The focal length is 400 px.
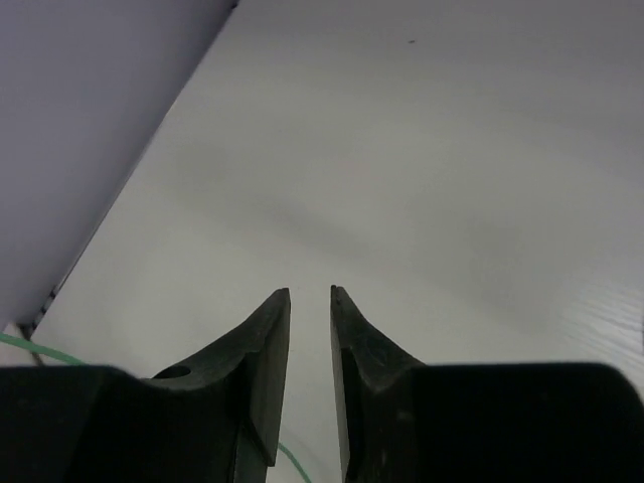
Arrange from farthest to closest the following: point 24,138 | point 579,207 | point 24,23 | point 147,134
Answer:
point 147,134
point 24,138
point 24,23
point 579,207

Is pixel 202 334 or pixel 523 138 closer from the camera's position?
pixel 523 138

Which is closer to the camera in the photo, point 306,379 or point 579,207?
point 579,207

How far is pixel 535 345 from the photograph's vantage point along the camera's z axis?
283 millimetres

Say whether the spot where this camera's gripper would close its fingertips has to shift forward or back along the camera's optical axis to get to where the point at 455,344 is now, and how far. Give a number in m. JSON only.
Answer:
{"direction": "forward", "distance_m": 0.161}

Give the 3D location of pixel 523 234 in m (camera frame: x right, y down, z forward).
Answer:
(0.158, -0.007, 0.314)

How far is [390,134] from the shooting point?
16.28 inches

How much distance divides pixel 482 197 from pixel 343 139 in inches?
6.76

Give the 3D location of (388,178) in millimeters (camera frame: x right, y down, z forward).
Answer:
(64, -65, 396)

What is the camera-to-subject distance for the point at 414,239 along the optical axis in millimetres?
359

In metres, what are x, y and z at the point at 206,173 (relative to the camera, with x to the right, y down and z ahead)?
(-0.161, -0.097, 0.546)

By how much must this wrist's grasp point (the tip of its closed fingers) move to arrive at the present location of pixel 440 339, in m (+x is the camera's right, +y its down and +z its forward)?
(0.098, 0.057, 0.168)

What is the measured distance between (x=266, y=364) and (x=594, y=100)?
1.200ft

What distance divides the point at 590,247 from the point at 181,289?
42.5cm

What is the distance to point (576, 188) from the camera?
0.306m

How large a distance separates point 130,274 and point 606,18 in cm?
60.6

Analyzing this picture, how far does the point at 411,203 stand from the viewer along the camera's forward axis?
0.373 m

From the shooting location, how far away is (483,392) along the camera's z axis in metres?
0.032

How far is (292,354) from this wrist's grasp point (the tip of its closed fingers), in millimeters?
247

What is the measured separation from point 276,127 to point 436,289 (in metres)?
0.299

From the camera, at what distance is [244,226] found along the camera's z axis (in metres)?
0.473

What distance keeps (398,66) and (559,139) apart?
195 millimetres

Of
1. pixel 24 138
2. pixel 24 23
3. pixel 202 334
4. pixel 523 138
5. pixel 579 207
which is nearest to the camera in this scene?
pixel 579 207

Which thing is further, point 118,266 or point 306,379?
point 118,266

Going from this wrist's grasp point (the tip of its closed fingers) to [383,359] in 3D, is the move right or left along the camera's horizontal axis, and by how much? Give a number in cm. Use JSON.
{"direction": "right", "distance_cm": 1.7}

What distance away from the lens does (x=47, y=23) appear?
55.4cm

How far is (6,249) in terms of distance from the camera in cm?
62.5
